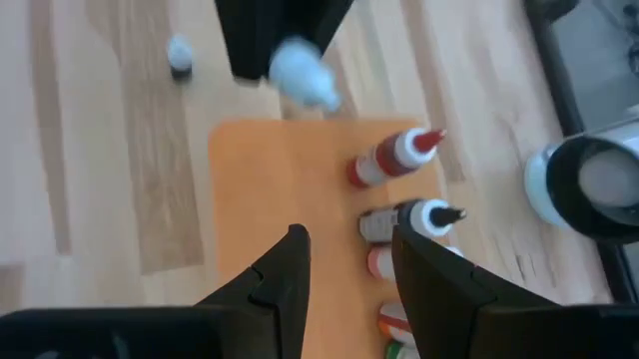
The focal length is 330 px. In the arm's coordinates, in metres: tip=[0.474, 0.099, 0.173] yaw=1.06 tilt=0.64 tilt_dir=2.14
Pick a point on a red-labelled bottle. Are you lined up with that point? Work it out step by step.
Red-labelled bottle: at (404, 151)
Going straight down, the gripper lands at: (260, 241)
Error right in the image ≈ 0.089 m
Error up in the image ≈ 0.067 m
Image right, in the arm's axes = (cos(yaw), sin(yaw)) = (cos(1.06), sin(1.06)) = (0.489, 0.872)
Image up, in the arm's axes = (-sin(yaw), cos(yaw)) = (-0.872, 0.489)
Move = error right × image right + error up × image up = 0.089 × (0.489, 0.872) + 0.067 × (-0.872, 0.489) = (-0.015, 0.110) m
Target = tip + move = (0.474, 0.099) + (-0.015, 0.110) = (0.459, 0.209) m
Distance to move = √((-0.015)² + 0.110²) = 0.111 m
Lined up (within 0.02 m)? 0.111 ≥ 0.02, so no
